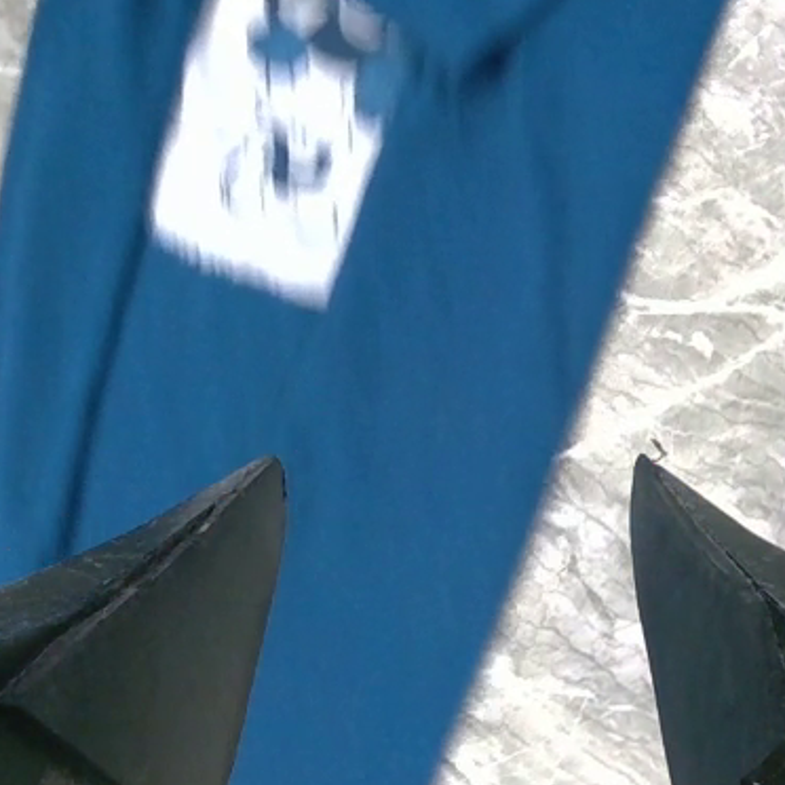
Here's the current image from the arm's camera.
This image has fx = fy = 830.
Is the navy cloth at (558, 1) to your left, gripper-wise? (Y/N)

N.

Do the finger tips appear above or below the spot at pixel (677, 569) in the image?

Above.

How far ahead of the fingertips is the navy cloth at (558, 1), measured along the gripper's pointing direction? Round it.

7 inches.

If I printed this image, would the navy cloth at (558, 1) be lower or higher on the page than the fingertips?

Higher.

